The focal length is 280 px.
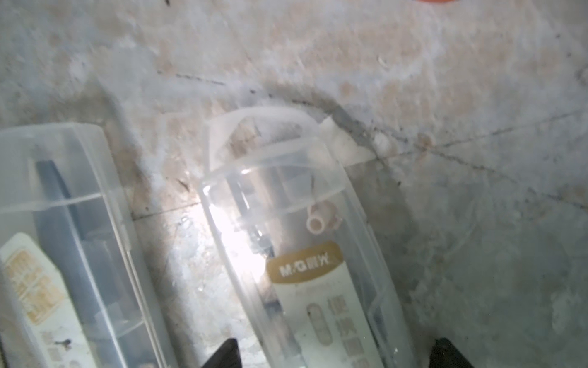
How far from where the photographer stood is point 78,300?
100 mm

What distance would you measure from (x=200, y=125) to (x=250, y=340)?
0.08 meters

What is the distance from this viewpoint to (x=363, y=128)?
82 mm

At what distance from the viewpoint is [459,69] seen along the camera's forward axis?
0.241ft

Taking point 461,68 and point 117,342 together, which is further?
point 117,342

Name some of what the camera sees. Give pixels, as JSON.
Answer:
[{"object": "clear compass set case", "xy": [303, 278]}]

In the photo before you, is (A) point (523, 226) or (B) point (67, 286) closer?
(A) point (523, 226)

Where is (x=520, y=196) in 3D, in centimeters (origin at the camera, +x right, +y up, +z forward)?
(6.7, -0.3, 7.5)

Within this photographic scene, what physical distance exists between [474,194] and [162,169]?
103 millimetres

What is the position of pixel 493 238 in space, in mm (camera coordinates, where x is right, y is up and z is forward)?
(62, -16, 78)

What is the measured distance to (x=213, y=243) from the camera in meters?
0.10

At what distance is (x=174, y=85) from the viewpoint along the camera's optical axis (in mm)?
97

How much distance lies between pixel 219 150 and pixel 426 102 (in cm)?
6.6

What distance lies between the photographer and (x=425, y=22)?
2.91 inches

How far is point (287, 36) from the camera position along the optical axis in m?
0.08

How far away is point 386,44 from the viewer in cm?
7.8

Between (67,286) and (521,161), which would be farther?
(67,286)

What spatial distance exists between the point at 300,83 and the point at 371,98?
2.2 centimetres
